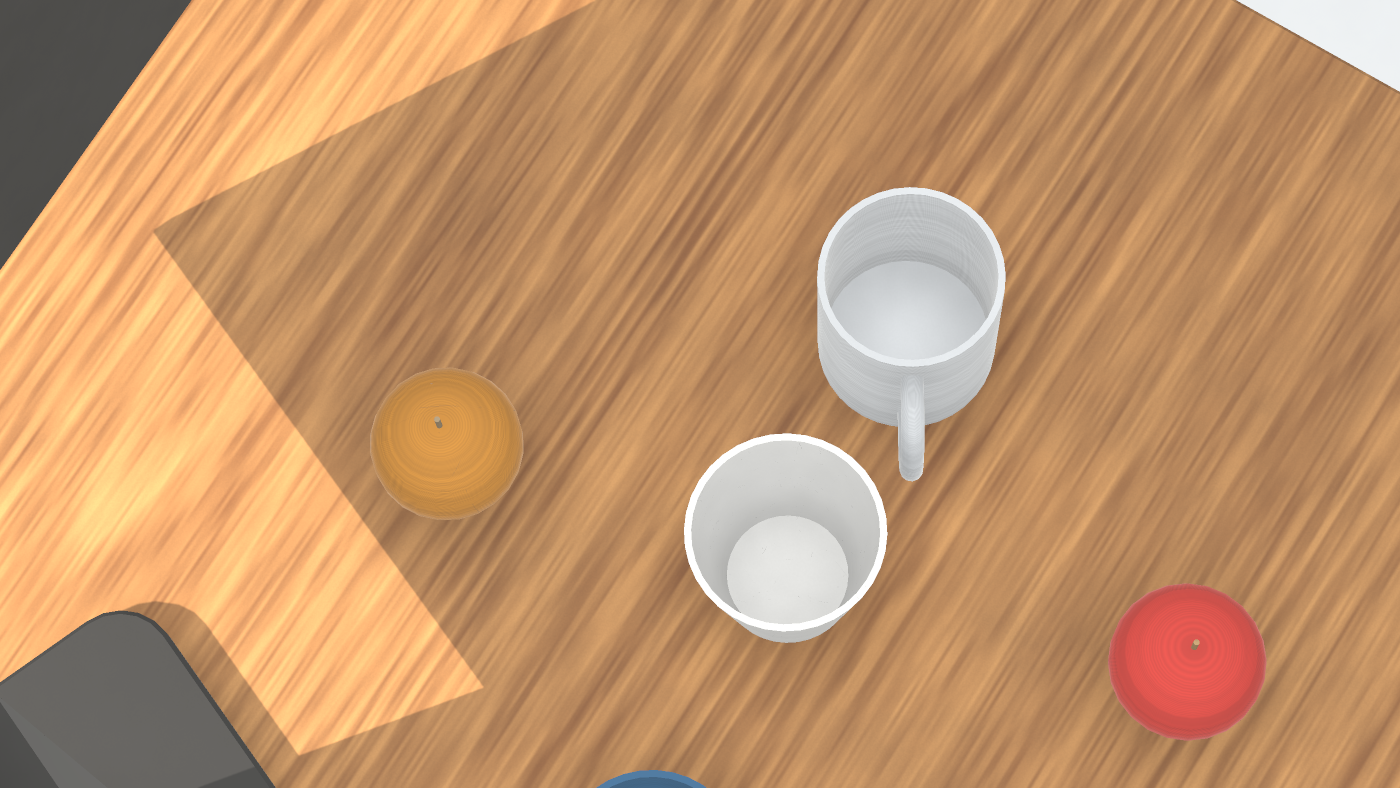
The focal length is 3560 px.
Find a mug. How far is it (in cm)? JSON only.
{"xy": [910, 307], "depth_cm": 158.6}
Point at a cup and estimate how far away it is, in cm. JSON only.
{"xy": [785, 535], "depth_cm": 155.9}
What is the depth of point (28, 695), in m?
1.546
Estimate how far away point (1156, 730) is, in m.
1.502
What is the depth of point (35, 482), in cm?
158.2
